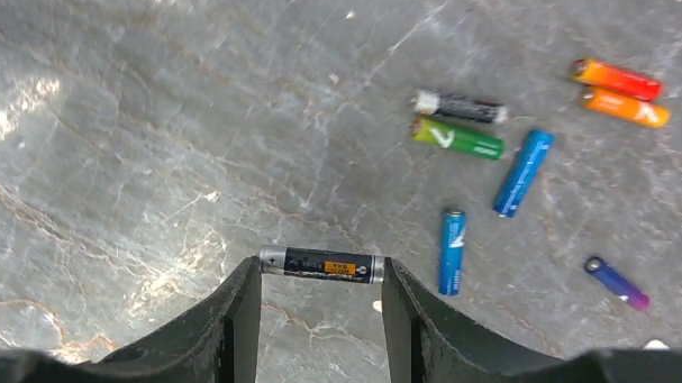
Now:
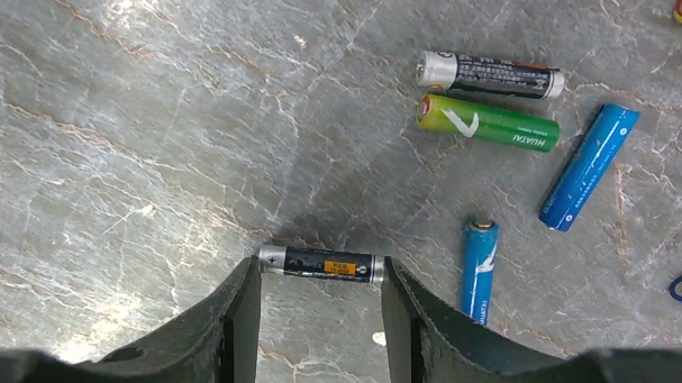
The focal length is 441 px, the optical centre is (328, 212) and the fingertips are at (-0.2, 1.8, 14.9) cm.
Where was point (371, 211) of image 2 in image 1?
[376, 202]
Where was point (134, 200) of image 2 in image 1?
[202, 188]
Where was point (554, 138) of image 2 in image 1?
[501, 151]
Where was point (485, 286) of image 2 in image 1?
[456, 259]
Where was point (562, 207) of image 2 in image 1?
[508, 202]
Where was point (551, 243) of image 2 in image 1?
[502, 229]
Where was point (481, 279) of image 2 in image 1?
[452, 251]
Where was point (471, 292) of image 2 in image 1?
[446, 266]
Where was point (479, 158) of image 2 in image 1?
[451, 164]
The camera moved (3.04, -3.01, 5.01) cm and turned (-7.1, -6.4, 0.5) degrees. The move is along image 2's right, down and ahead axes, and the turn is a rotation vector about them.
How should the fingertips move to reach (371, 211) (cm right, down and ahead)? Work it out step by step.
Match in image 1: (376, 202)
Lens distortion: small
With the camera's turn undone = (376, 202) rotated by (7.1, 6.4, -0.5) degrees = (427, 145)
Parallax in y = 145 − 211 = -66 px
Pixels from centre = 145 − 212 = -67 px
Depth = (focal length × move down − pixels from centre × move ahead) ÷ parallax = (441 × (-3.01) − (-67) × 5.01) ÷ (-66) = (-1327.41 − (-335.67)) ÷ (-66) = -991.74 ÷ (-66) = 15.0 cm
Right of the camera = (x − centre x) × depth ÷ focal length = (371 − 328) × 15.0 ÷ 441 = 1.5 cm
Down from the camera = (y − centre y) × depth ÷ focal length = (211 − 212) × 15.0 ÷ 441 = 0.0 cm
From the fingertips = (right, down, depth) − fingertips = (1.5, 0.0, 15.0) − (-0.2, 1.8, 14.9) = (1.7, -1.8, 0.1) cm
Would the fingertips close on that exact spot? no
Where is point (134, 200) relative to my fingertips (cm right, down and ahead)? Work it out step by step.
Match in image 1: (202, 188)
Lens distortion: small
With the camera's turn undone = (202, 188) rotated by (7.1, 6.4, -0.5) degrees = (252, 135)
Parallax in x = 252 − 134 = 118 px
Pixels from centre = 252 − 328 = -76 px
Depth = (focal length × move right − pixels from centre × move ahead) ÷ parallax = (441 × 3.04 − (-76) × 5.01) ÷ 118 = (1340.64 − (-380.76)) ÷ 118 = 1721.4 ÷ 118 = 14.6 cm
Right of the camera = (x − centre x) × depth ÷ focal length = (134 − 328) × 14.6 ÷ 441 = -6.4 cm
Down from the camera = (y − centre y) × depth ÷ focal length = (200 − 212) × 14.6 ÷ 441 = -0.4 cm
From the fingertips = (right, down, depth) − fingertips = (-6.4, -0.4, 14.6) − (-0.2, 1.8, 14.9) = (-6.2, -2.2, -0.3) cm
Would the fingertips close on that exact spot? no
